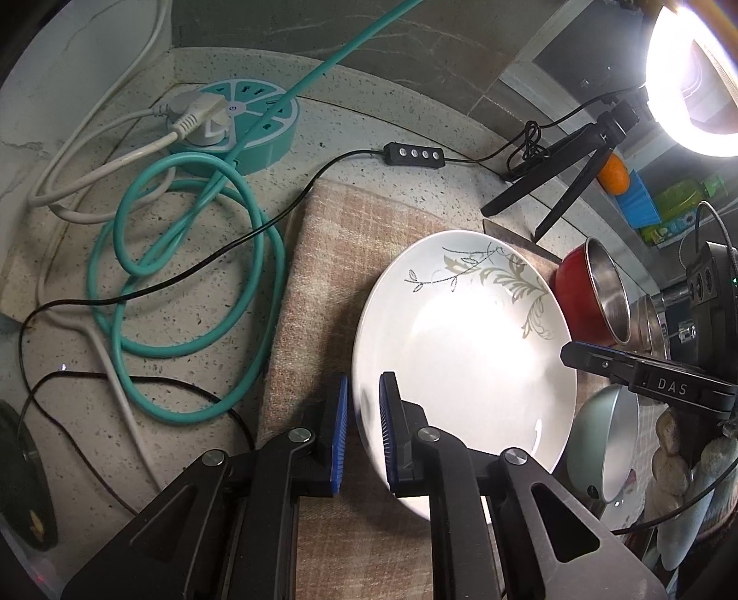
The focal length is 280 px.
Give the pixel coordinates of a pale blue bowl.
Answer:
(604, 448)

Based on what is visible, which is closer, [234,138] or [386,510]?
[386,510]

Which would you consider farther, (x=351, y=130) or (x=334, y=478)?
(x=351, y=130)

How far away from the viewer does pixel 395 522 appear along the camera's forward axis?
0.130 m

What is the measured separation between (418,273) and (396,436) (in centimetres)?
10.2

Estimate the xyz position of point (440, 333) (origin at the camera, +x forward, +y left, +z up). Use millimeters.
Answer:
(169, -47, -16)

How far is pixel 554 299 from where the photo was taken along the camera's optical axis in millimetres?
181

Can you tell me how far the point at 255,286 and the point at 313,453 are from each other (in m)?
0.118

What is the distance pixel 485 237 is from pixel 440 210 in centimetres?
9.6

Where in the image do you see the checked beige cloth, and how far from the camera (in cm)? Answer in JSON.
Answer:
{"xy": [318, 286], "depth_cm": 15.0}

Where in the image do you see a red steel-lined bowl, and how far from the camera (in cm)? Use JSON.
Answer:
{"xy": [595, 296], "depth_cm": 17.4}

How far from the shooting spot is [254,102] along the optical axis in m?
0.185

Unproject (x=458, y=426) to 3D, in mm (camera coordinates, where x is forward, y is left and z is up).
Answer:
(159, -59, -74)

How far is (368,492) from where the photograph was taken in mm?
130

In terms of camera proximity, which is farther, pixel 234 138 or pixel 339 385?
pixel 234 138

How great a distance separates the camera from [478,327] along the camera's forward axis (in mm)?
181

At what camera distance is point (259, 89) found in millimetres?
192

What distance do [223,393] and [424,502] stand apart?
0.414ft

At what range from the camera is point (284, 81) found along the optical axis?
0.222 metres

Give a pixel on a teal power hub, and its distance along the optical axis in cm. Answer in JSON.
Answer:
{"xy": [235, 125], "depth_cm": 17.1}

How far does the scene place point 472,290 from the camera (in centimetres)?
18.2
